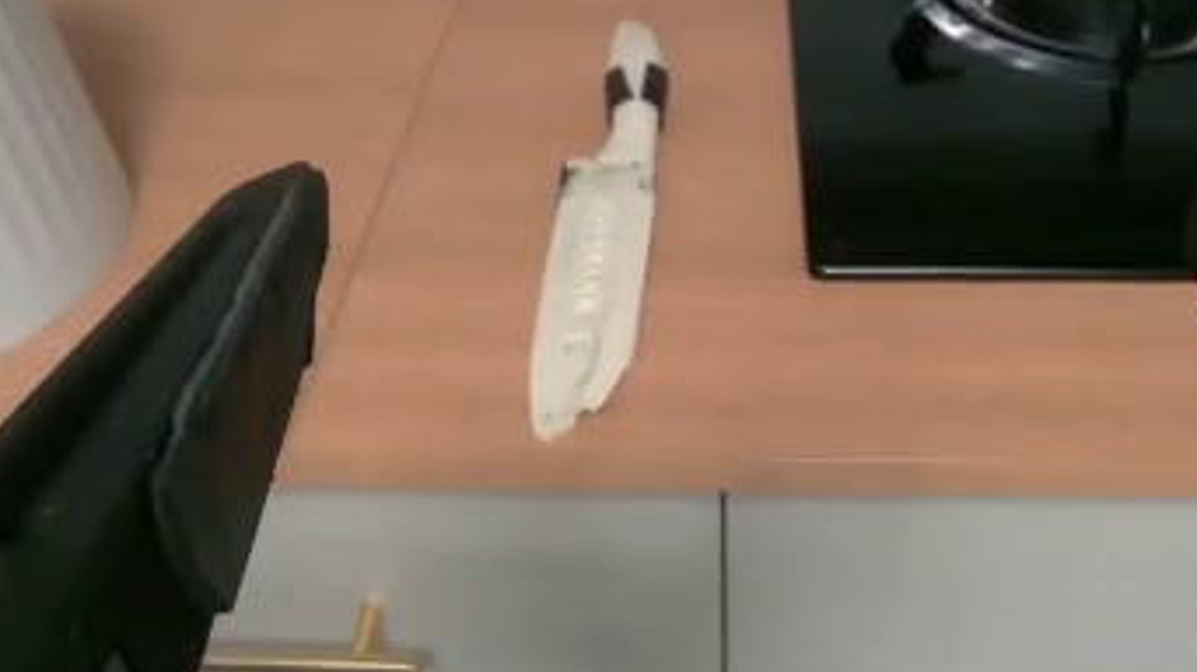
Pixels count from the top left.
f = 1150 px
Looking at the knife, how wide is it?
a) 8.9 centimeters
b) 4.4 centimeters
b) 4.4 centimeters

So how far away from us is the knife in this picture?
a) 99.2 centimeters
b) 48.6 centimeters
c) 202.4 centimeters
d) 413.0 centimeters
b) 48.6 centimeters

